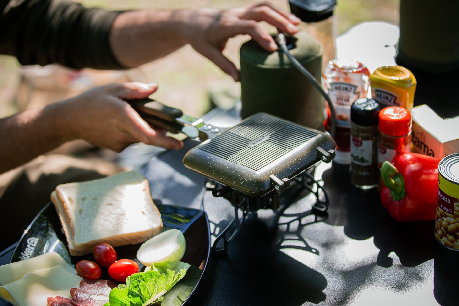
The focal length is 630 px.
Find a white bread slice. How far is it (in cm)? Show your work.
Position in the image: (107, 211)
Endpoints: (59, 215), (157, 209)
Apparent span = sqrt((157 - 59)**2 + (215 - 209)**2) = 98 px
True span ~ 13.1 cm
Depth = focal length * true span / apparent span = 630 * 13.1 / 98 = 84.2 cm
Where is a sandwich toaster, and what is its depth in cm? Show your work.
Position in the image: (245, 148)
Endpoints: (129, 102), (329, 161)
Apparent span = sqrt((329 - 129)**2 + (161 - 102)**2) = 209 px
True span ~ 25.3 cm
Depth = focal length * true span / apparent span = 630 * 25.3 / 209 = 76.3 cm
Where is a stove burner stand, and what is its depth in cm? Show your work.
Position in the image: (261, 204)
Endpoints: (212, 246), (319, 184)
Apparent span = sqrt((319 - 212)**2 + (246 - 184)**2) = 124 px
True span ~ 15.7 cm
Depth = focal length * true span / apparent span = 630 * 15.7 / 124 = 79.8 cm
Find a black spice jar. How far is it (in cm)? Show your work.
Position in the image: (364, 142)
Endpoints: (363, 188), (364, 97)
Apparent span = sqrt((364 - 363)**2 + (188 - 97)**2) = 91 px
True span ~ 11.9 cm
Depth = focal length * true span / apparent span = 630 * 11.9 / 91 = 82.4 cm
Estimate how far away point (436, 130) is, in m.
0.812
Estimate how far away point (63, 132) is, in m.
1.007
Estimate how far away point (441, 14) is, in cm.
94.1
